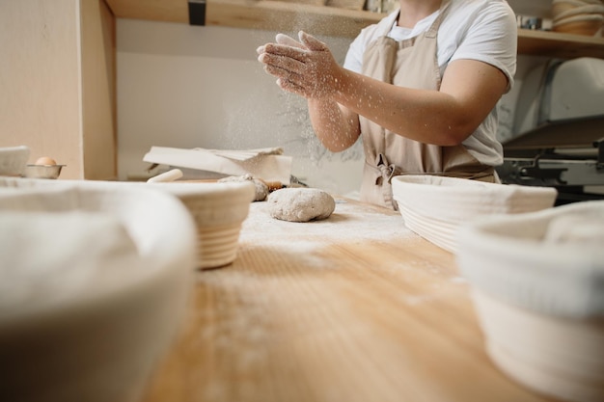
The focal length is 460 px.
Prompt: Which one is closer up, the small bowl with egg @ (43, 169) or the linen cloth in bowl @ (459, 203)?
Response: The linen cloth in bowl.

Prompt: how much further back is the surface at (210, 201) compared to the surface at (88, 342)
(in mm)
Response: 267 mm.

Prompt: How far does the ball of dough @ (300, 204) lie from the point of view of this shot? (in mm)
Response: 1004 mm.

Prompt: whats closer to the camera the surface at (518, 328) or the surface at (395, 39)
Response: The surface at (518, 328).

